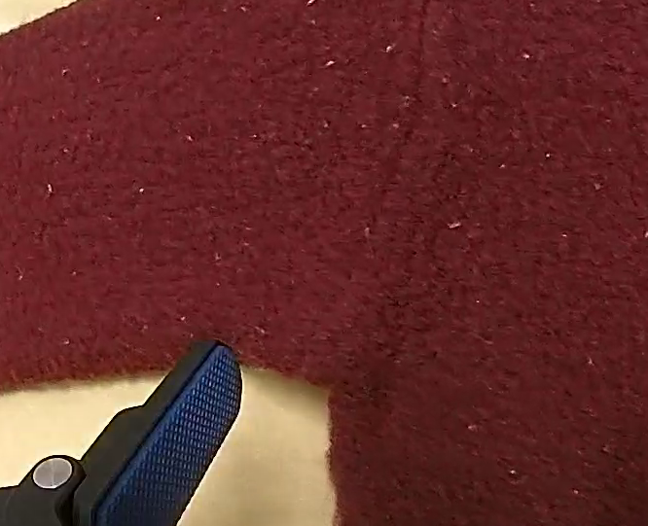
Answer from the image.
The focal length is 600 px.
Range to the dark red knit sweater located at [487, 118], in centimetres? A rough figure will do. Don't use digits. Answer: Eighteen centimetres
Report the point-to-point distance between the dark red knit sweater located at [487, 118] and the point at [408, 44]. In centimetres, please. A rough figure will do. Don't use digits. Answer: Four centimetres
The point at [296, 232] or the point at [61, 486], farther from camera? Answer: The point at [296, 232]
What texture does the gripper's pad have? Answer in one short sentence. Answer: The pad has a fine grid of small raised bumps.
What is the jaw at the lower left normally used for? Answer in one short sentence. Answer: It is used for gripping and picking up objects.
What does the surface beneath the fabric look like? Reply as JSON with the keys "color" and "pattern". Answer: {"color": "pale cream", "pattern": "plain"}
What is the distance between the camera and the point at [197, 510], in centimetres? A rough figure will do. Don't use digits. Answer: Nineteen centimetres
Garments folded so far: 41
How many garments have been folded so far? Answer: 41 garments
